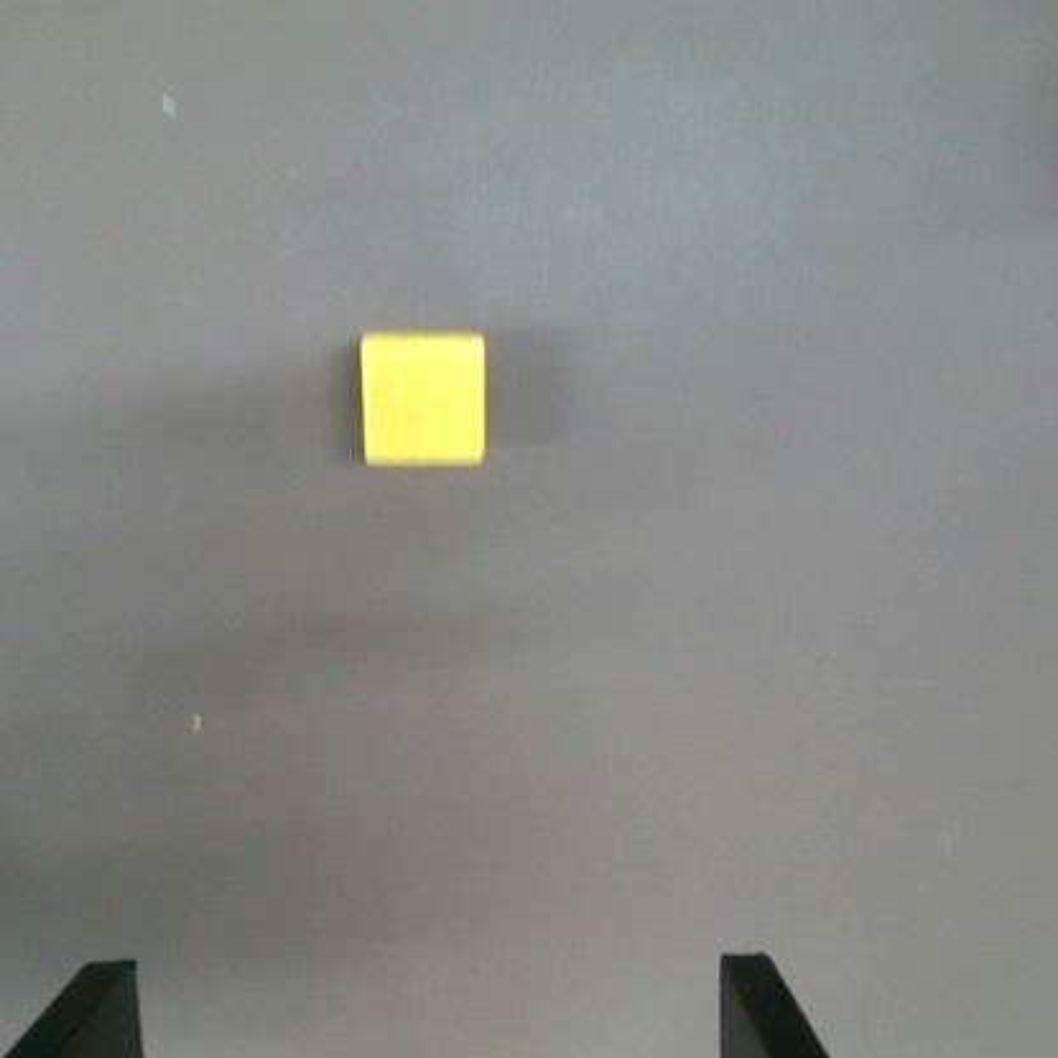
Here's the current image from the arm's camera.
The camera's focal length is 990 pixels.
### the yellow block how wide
Something like 4.9 centimeters.

